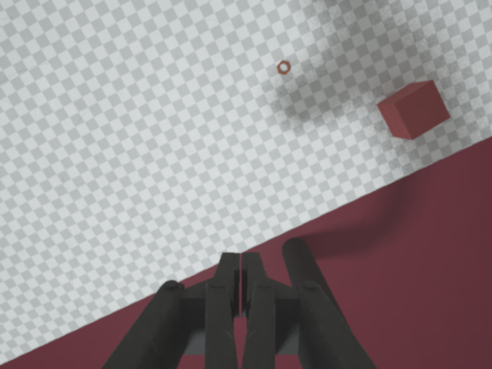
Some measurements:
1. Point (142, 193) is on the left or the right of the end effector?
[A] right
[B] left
B
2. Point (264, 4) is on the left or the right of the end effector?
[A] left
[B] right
B
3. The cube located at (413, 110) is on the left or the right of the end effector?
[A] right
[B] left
A
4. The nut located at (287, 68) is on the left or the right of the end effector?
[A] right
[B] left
A
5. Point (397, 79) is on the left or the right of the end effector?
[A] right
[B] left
A
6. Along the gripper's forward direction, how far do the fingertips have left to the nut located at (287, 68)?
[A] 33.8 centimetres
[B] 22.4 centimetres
B
